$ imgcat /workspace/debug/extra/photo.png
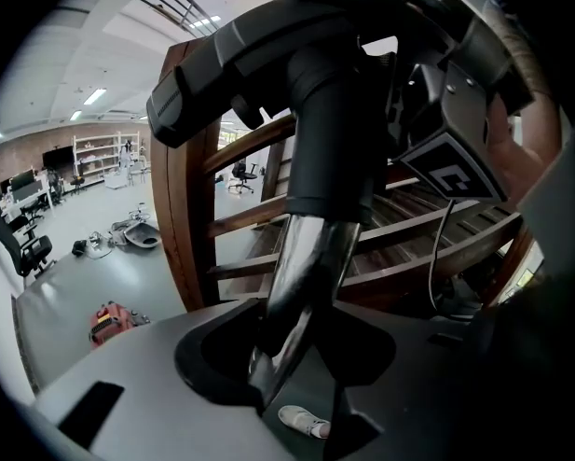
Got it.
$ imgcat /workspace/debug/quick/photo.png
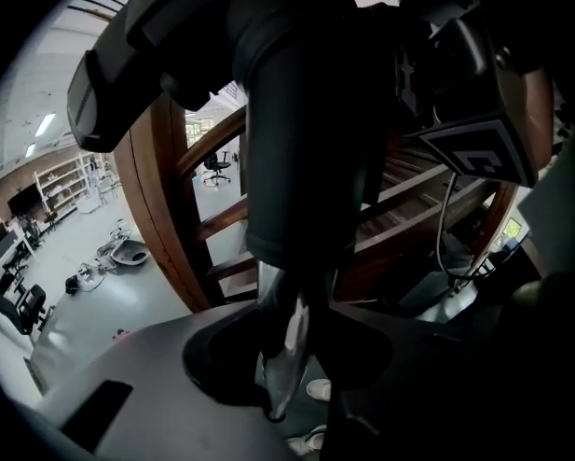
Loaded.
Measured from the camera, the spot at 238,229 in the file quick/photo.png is 1610 mm away.
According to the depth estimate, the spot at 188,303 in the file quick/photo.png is 553 mm from the camera.
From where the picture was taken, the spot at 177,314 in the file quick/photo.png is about 725 mm away.
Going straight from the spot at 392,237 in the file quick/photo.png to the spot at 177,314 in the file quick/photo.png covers 1378 mm.
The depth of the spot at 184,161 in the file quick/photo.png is 279 mm.
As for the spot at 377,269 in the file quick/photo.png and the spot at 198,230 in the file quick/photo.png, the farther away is the spot at 377,269 in the file quick/photo.png.
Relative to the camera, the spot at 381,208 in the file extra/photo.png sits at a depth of 1320 mm.
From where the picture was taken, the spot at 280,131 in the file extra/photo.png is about 285 mm away.
